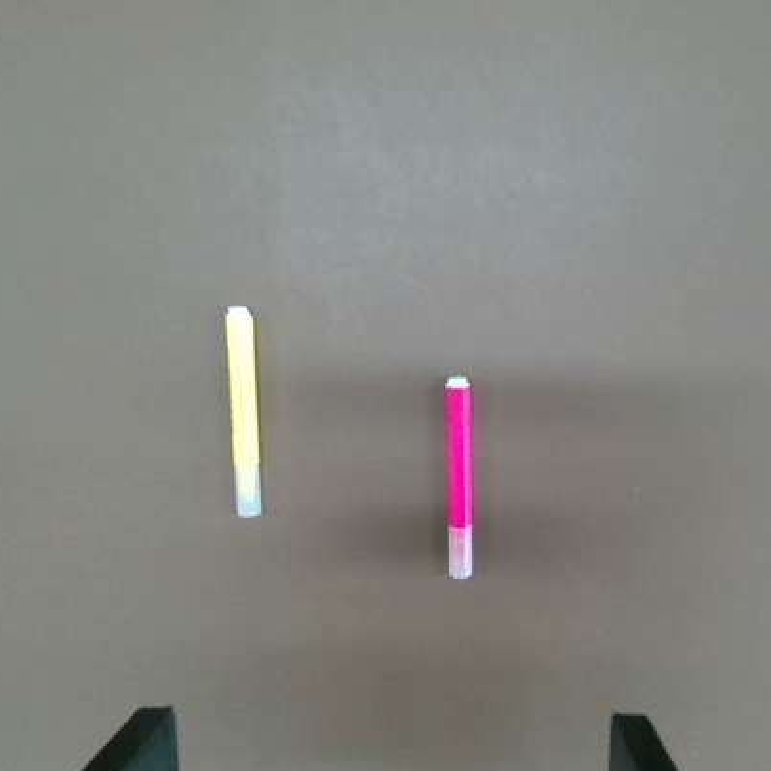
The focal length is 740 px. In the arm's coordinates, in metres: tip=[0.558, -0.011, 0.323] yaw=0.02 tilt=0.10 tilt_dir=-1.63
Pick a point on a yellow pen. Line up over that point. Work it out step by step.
Yellow pen: pixel (242, 353)
Going straight down, the gripper lands at: (430, 447)
Offset right in the picture ≈ -0.116 m
Offset up in the picture ≈ 0.063 m
Picture right, in the arm's axes = (cos(yaw), sin(yaw)) = (cos(0.02), sin(0.02)) = (1.000, 0.020)
Picture up, in the arm's axes = (-sin(yaw), cos(yaw)) = (-0.020, 1.000)
Move = offset right × picture right + offset up × picture up = -0.116 × (1.000, 0.020) + 0.063 × (-0.020, 1.000) = (-0.117, 0.061) m
Goal = tip + move = (0.558, -0.011) + (-0.117, 0.061) = (0.441, 0.050) m
Distance to move = √((-0.117)² + 0.061²) = 0.132 m
Already lined up (within 0.02 m)? 0.132 ≥ 0.02, so no
